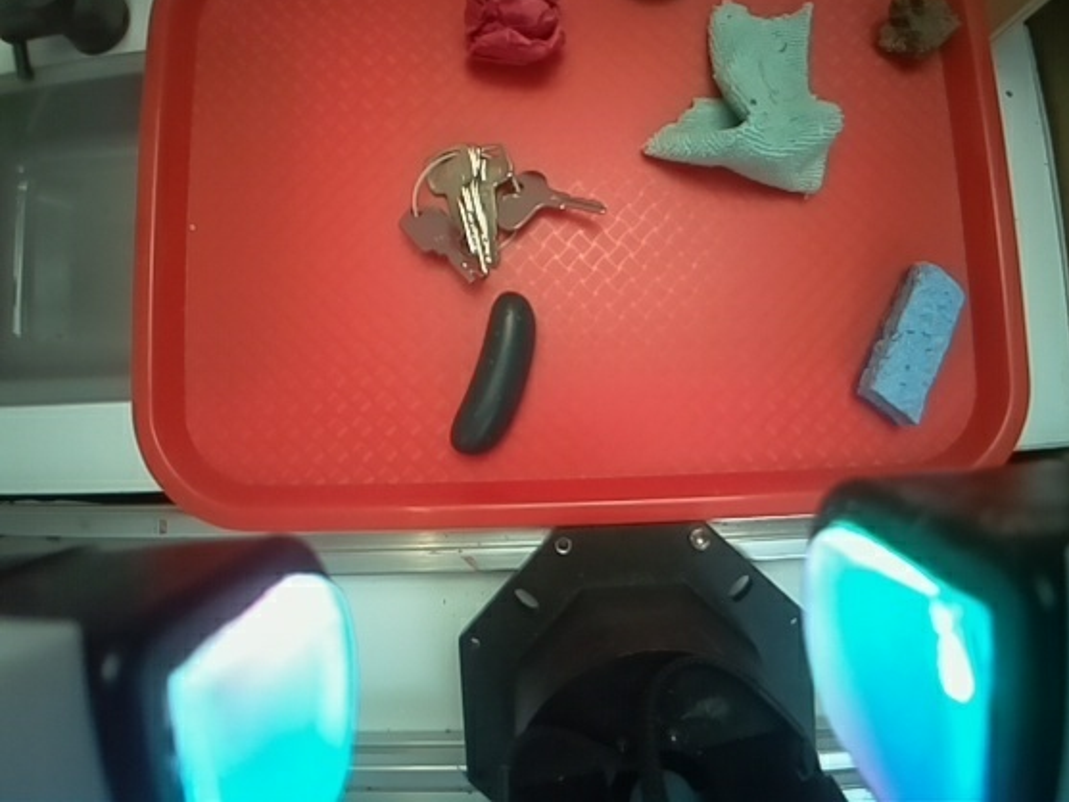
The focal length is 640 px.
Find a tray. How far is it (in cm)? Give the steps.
Location: (290, 401)
Endpoints: (138, 222), (1005, 191)
Span in pixels = sqrt((1005 - 138)**2 + (222 - 191)**2) = 868 px
True span ~ 39.7 cm
Depth = focal length * true span / span in pixels = 640 * 39.7 / 868 = 29.3 cm
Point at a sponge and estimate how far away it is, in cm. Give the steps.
Location: (912, 344)
Endpoints: (883, 415), (943, 269)
Span in pixels = sqrt((943 - 883)**2 + (415 - 269)**2) = 158 px
True span ~ 7.1 cm
Depth = focal length * true span / span in pixels = 640 * 7.1 / 158 = 28.8 cm
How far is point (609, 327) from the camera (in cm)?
29.2
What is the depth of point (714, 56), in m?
0.290
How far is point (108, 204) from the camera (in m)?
0.287
